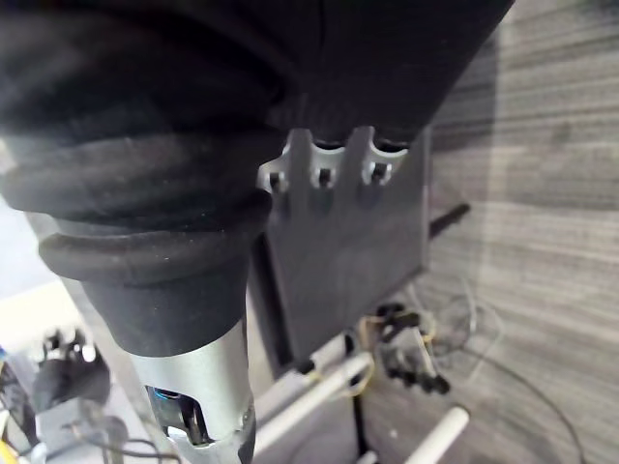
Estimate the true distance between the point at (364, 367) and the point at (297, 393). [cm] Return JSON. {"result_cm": 31.5}
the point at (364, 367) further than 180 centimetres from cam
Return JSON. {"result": false}
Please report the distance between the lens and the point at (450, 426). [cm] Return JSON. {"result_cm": 95.1}
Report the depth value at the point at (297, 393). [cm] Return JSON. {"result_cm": 114.6}
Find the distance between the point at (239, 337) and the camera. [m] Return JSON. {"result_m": 0.076}
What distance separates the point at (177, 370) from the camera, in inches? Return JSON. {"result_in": 2.7}
